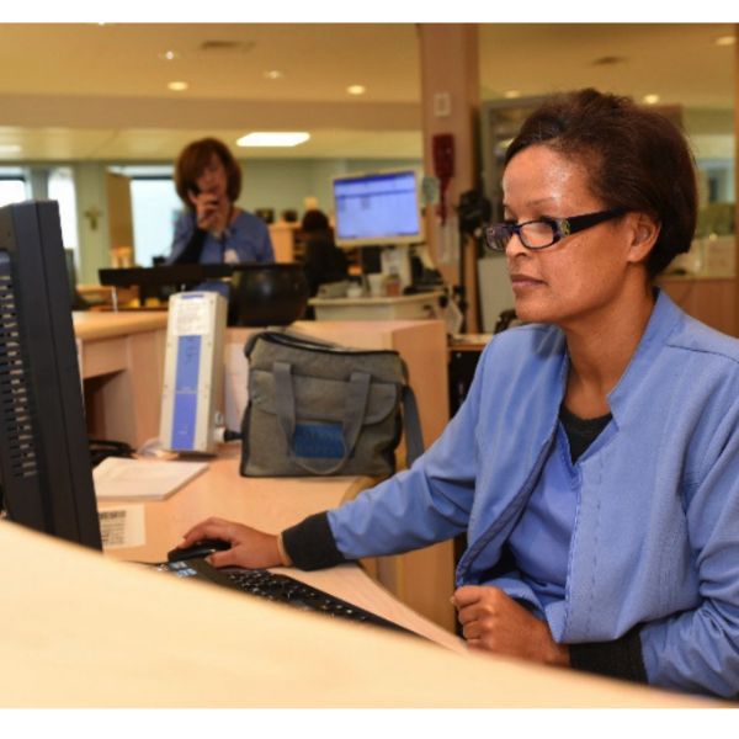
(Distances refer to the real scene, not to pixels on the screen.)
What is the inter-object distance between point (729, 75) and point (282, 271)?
9293 millimetres

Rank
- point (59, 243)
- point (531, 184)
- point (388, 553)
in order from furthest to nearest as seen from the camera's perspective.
point (388, 553)
point (531, 184)
point (59, 243)

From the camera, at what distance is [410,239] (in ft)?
17.0

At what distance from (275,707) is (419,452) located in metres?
1.87

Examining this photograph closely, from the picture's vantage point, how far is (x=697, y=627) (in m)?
1.18

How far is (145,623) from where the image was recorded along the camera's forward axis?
0.93 ft

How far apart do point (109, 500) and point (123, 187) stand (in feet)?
28.4

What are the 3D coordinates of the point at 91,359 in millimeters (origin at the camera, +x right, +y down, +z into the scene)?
(-632, -24, 2342)

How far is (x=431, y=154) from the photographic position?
21.2ft

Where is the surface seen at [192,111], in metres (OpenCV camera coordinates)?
(-1.75, -2.56, 10.20)

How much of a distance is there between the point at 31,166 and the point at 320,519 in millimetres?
13421

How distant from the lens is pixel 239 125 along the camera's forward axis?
10.4 meters

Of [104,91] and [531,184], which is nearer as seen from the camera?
[531,184]

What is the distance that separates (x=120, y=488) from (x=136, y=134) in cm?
956

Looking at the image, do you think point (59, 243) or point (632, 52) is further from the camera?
point (632, 52)

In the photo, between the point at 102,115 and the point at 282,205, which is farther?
the point at 282,205

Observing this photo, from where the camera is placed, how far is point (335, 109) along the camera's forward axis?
35.6 feet

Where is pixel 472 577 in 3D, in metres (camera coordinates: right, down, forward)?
(0.15, 0.29, 1.46)

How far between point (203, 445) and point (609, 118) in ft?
4.09

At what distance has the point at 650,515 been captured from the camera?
1202 millimetres

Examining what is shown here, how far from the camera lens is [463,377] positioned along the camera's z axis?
124 inches

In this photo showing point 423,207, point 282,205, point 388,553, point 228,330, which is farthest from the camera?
point 282,205

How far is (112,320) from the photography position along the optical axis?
8.01 feet
